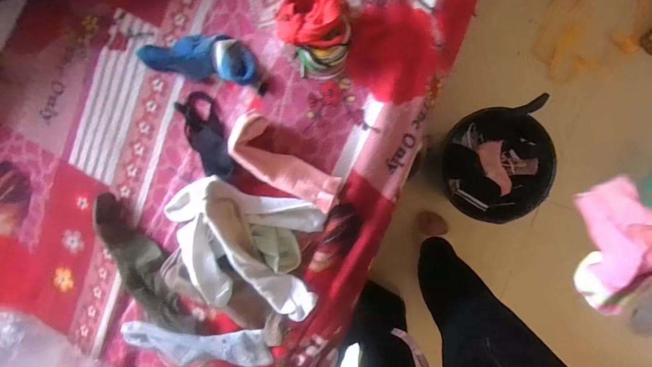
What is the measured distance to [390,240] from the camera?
4.010 feet

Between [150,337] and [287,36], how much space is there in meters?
0.515

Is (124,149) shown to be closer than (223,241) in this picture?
No

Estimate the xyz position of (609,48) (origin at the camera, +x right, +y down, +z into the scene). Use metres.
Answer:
(0.832, -0.397, 1.044)

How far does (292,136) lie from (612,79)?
106.7 cm

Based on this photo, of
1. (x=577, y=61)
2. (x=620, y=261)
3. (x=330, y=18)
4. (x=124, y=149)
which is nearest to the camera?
(x=620, y=261)

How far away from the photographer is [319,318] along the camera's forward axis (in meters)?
0.597

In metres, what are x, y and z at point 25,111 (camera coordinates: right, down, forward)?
(-0.524, -0.125, 0.621)

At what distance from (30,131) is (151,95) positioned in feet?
0.771

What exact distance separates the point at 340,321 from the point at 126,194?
422 millimetres

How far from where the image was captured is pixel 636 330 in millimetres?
968

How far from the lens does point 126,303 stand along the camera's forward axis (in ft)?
2.005

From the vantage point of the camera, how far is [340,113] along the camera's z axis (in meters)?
0.564

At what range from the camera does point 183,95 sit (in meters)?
0.579

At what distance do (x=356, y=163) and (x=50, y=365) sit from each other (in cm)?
71.4

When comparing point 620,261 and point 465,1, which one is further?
point 465,1

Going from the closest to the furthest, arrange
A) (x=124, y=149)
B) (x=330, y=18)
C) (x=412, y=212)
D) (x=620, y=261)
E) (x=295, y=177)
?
1. (x=620, y=261)
2. (x=330, y=18)
3. (x=295, y=177)
4. (x=124, y=149)
5. (x=412, y=212)

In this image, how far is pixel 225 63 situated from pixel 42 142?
36.9cm

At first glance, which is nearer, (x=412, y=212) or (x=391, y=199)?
(x=391, y=199)

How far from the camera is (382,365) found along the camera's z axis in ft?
2.952

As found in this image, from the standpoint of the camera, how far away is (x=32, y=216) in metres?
0.635

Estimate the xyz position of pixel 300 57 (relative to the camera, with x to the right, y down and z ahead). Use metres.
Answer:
(-0.039, -0.194, 0.548)

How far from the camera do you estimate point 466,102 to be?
1.184 m
